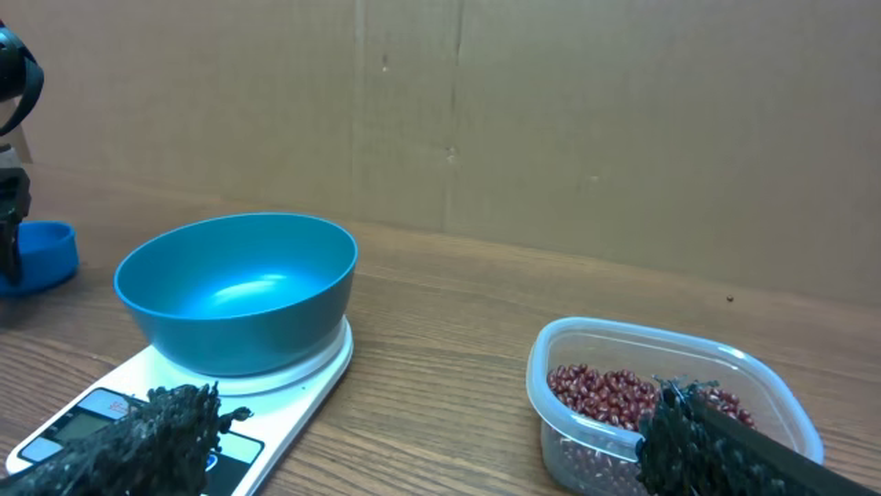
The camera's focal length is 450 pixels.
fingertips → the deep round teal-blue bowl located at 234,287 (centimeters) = 35.7
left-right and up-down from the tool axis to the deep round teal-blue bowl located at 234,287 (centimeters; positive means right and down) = -18.4, 13.0
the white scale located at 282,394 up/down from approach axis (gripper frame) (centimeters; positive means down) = 15.8
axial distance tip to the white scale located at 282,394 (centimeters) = 17.3
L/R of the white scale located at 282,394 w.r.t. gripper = left
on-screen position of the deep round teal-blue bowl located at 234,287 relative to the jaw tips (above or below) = above
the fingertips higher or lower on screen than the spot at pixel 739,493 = higher
